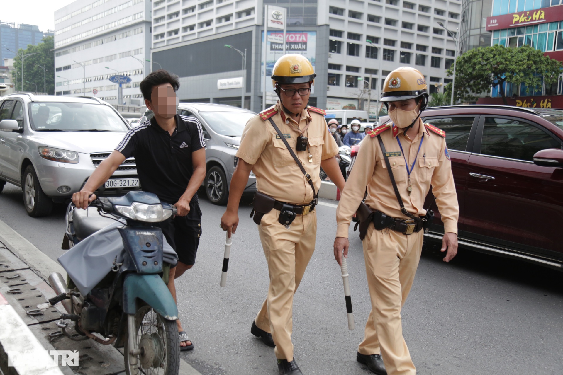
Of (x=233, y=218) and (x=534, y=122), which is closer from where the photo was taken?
(x=233, y=218)

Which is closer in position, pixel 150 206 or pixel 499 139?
pixel 150 206

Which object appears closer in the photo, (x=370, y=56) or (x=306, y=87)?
(x=306, y=87)

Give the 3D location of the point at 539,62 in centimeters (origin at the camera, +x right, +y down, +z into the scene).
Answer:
(2124, -1030, 4069)

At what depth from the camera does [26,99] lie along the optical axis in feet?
27.2

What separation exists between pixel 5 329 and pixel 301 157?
2.12 meters

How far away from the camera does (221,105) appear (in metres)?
10.9

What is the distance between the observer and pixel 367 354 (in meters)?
3.21

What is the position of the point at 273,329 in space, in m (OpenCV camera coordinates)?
(-0.05, 0.86, 2.99)

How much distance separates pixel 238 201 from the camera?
129 inches

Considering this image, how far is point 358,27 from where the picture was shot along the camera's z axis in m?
75.7

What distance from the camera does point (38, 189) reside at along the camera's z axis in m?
7.23

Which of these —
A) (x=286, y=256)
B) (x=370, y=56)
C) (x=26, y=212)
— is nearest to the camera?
(x=286, y=256)

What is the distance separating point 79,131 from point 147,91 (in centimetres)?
529

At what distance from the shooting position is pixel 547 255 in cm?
461

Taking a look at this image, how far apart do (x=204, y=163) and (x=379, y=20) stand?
81.0 metres

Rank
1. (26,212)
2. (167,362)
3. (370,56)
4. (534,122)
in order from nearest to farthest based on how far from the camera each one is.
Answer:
(167,362)
(534,122)
(26,212)
(370,56)

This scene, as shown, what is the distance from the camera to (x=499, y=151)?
203 inches

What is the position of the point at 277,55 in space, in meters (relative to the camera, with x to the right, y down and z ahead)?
(-0.48, -17.16, 64.31)

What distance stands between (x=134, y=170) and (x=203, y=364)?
4621 mm

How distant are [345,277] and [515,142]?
3.04 metres

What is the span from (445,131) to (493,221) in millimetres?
1282

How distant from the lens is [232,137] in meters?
9.28
